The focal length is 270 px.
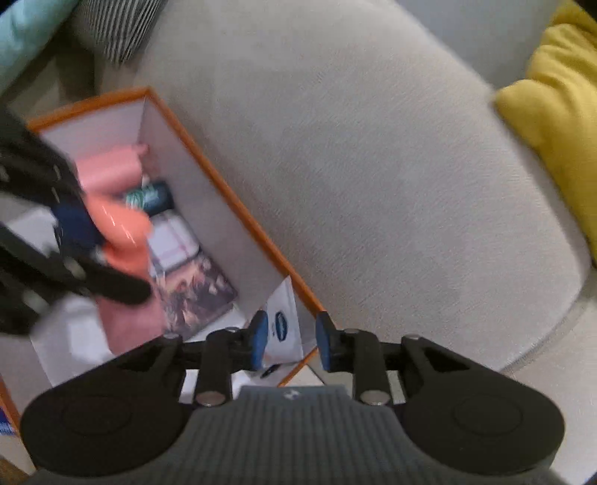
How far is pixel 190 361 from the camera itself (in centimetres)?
8.3

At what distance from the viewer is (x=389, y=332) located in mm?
227

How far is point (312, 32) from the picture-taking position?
0.176m

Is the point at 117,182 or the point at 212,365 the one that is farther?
the point at 117,182

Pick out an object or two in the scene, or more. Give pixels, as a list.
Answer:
- white tube (286, 328)

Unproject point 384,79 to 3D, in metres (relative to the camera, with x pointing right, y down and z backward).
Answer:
(0.064, -0.127, -0.170)

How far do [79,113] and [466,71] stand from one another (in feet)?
1.131

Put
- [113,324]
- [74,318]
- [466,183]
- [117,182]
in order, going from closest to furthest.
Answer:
[113,324] < [466,183] < [74,318] < [117,182]

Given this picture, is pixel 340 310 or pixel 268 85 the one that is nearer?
pixel 268 85

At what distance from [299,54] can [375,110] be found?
7.8 centimetres

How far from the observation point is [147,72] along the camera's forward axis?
0.252 meters

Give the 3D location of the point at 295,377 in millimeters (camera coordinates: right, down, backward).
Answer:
(-2, 133, -288)

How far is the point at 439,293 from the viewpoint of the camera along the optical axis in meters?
0.198

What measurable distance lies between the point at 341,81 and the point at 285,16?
0.283ft

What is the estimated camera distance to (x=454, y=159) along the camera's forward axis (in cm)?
16.9

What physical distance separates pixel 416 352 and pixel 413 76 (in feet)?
0.620

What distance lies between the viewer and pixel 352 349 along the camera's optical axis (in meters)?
0.094

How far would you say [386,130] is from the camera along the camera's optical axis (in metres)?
0.180
